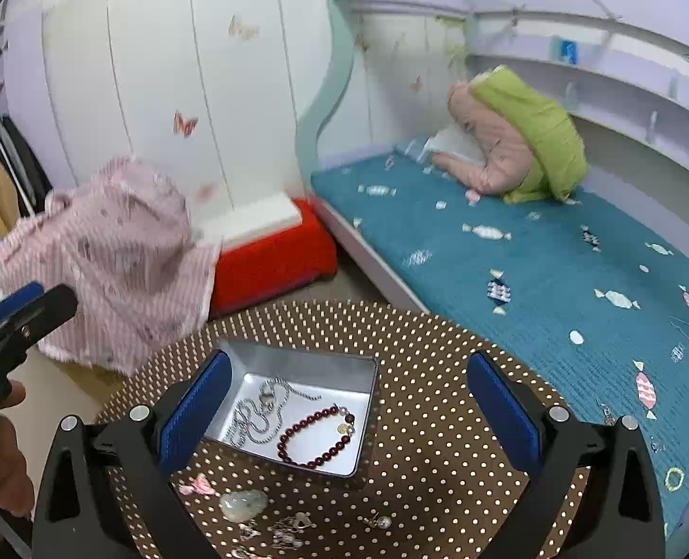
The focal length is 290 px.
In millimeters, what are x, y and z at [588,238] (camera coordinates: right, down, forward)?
(897, -144, 793)

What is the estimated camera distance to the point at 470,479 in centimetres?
18.1

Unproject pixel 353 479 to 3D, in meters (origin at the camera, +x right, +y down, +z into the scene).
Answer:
(0.005, 0.131, 0.159)

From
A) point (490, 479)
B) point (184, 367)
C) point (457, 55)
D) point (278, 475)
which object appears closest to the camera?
point (490, 479)

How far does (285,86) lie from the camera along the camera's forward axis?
3.679 feet

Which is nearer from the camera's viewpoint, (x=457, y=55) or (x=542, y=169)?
(x=542, y=169)

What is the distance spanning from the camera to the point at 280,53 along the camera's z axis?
3.323 ft

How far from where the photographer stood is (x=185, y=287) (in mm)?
1045

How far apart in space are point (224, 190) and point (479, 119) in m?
1.21

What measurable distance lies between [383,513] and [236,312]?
1.27 metres

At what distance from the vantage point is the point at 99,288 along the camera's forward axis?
56.4cm

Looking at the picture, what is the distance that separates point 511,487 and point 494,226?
0.91 metres

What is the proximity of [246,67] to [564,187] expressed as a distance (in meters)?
1.45

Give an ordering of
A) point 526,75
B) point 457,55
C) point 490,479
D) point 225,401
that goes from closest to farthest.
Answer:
point 490,479 < point 225,401 < point 526,75 < point 457,55

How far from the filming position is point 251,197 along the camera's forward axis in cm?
138.5

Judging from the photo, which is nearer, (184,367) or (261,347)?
(261,347)

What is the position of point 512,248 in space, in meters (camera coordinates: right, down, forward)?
(0.531, -0.096, 0.815)

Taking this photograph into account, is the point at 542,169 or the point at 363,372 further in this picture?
the point at 542,169

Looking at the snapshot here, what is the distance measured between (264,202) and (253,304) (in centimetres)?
49.6

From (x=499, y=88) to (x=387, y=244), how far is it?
0.83m

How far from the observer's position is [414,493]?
0.18 metres

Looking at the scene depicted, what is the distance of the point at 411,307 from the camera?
31.29 inches

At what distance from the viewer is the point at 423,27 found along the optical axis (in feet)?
3.67
